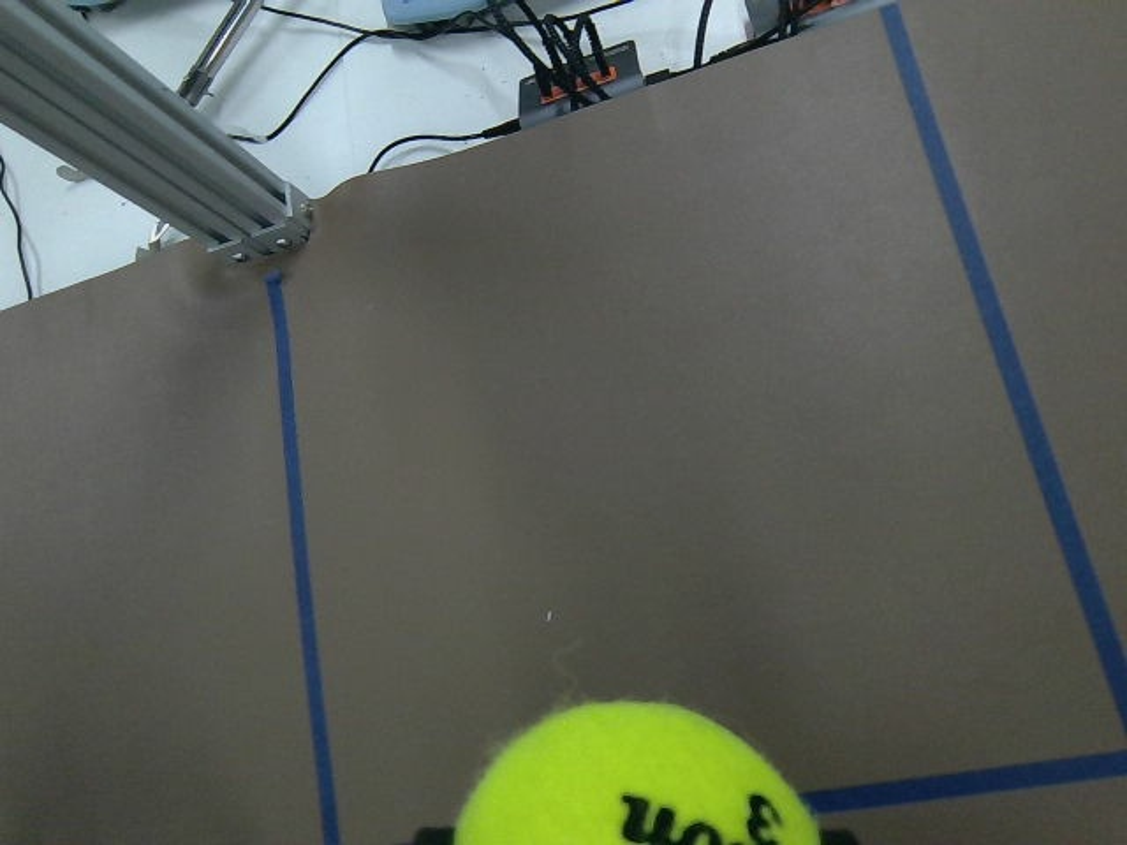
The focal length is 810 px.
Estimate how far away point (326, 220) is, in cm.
53.1
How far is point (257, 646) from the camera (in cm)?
47.6
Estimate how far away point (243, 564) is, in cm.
49.1
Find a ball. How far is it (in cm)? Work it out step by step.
Pixel: (617, 773)
Edge pixels: (486, 772), (777, 772)
Size in pixels = 777 - 486 = 291 px
True size: about 5.1 cm
Depth = focal length * true size / size in pixels = 810 * 5.1 / 291 = 14.2 cm
